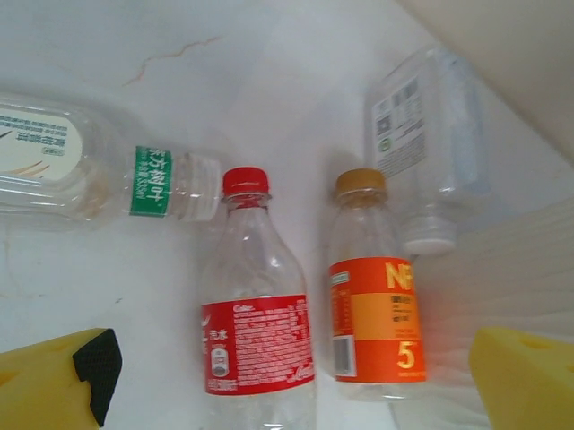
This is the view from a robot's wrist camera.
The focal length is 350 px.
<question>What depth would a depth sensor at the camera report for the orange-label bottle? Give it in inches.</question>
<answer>8.3 inches</answer>
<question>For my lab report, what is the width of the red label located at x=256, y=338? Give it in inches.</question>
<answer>2.2 inches</answer>
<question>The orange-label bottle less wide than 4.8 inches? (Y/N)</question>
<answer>Y</answer>
